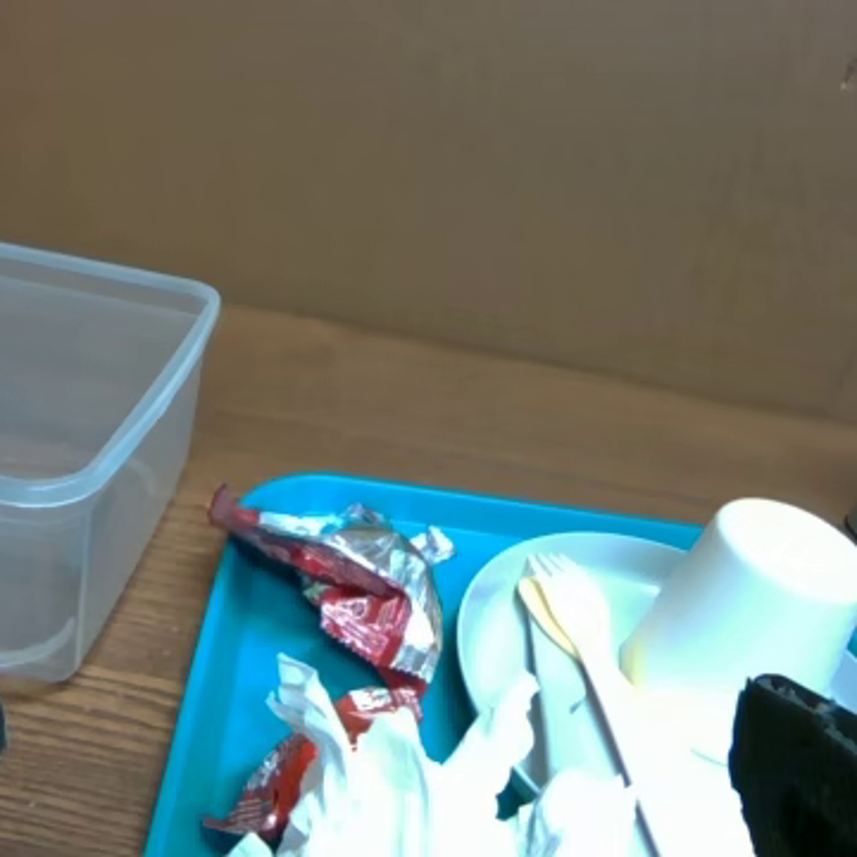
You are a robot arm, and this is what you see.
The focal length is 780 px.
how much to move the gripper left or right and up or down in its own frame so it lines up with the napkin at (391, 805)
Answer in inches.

right by 0.3, down by 4.3

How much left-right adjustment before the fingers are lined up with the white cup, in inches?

right by 5.5

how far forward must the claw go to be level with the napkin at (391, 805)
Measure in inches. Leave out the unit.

2.8

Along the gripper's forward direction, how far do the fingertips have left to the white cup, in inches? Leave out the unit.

5.9

